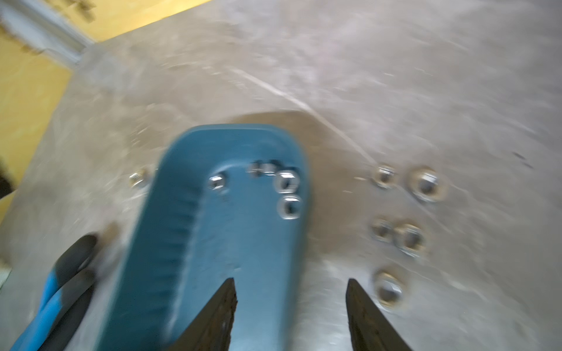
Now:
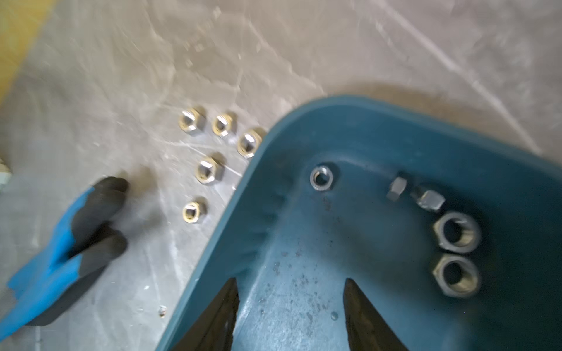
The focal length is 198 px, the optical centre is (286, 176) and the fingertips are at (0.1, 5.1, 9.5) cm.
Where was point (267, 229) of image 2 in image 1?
[187, 227]
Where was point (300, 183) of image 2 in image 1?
[205, 190]
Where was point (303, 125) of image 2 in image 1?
[182, 150]
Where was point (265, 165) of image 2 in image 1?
[163, 180]
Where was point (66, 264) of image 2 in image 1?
[51, 299]
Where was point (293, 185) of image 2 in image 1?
[201, 193]
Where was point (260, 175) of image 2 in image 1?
[163, 186]
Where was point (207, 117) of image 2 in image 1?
[150, 172]
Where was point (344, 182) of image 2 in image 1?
[232, 179]
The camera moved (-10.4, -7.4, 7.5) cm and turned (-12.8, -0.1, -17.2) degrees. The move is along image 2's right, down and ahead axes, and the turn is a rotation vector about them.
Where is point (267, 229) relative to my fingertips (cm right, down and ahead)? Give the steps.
Match in image 1: (187, 227)
Lens distortion: small
With the camera's turn undone = (187, 227) rotated by (12.8, 0.1, 17.2) degrees = (185, 152)
Parallax in x = 185 - 267 = -82 px
Pixels from centre = 185 - 286 = -101 px
Depth = (focal length · move right - pixels from centre · move ahead) / parallax = (198 · (-10.4) - (-101) · 7.5) / (-82) = (-2059.2 - (-757.5)) / (-82) = -1301.7 / (-82) = 15.9 cm
Right of the camera ≈ -1.5 cm
Down from the camera ≈ 4.0 cm
From the fingertips = (right, down, depth) - fingertips = (-1.5, 4.0, 15.9) - (0.1, 5.1, 9.5) = (-1.6, -1.1, 6.4) cm
Between the fingers? no
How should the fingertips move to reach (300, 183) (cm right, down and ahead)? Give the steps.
Match in image 1: (205, 190)
Lens distortion: small
With the camera's turn undone = (205, 190) rotated by (12.8, 0.1, 17.2) degrees = (210, 121)
Parallax in x = 210 - 300 = -90 px
Pixels from centre = 210 - 286 = -76 px
Depth = (focal length · move right - pixels from centre · move ahead) / parallax = (198 · (-10.4) - (-76) · 7.5) / (-90) = (-2059.2 - (-570)) / (-90) = -1489.2 / (-90) = 16.5 cm
Right of the camera = (x - centre x) · depth / focal length = (300 - 286) · 16.5 / 198 = 1.2 cm
Down from the camera = (y - centre y) · depth / focal length = (183 - 176) · 16.5 / 198 = 0.6 cm
From the fingertips = (right, down, depth) - fingertips = (1.2, 0.6, 16.5) - (0.1, 5.1, 9.5) = (1.1, -4.5, 7.0) cm
Between the fingers? no
